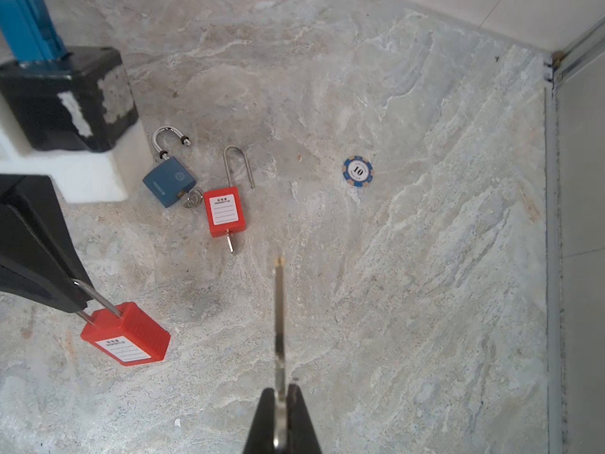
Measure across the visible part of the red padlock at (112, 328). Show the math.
Real size ≈ 3.6 cm
Edge pixels: (99, 348), (129, 302)
Size in pixels = √((129 − 99)² + (348 − 302)²) = 55 px
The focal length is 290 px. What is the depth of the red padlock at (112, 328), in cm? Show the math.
Depth = focal length × real size / size in pixels = 290 × 3.6 / 55 = 19.0 cm
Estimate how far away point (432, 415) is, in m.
0.315
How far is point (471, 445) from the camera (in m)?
0.311
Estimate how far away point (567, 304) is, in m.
0.407
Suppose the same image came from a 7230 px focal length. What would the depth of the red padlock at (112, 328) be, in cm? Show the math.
Depth = focal length × real size / size in pixels = 7230 × 3.6 / 55 = 473.2 cm
